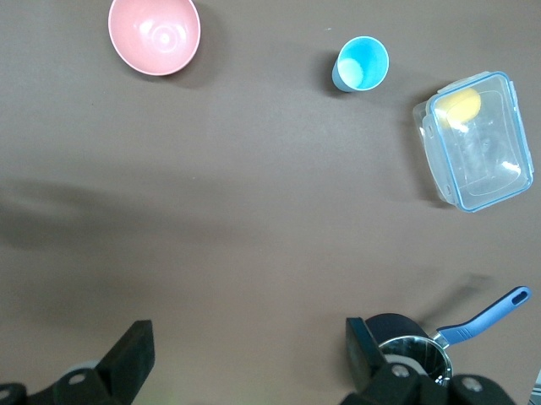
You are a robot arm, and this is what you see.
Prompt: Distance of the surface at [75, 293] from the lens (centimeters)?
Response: 60.6 centimeters.

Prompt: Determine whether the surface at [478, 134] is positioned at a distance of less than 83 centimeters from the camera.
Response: Yep.

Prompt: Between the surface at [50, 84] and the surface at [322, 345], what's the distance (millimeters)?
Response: 681 millimeters.

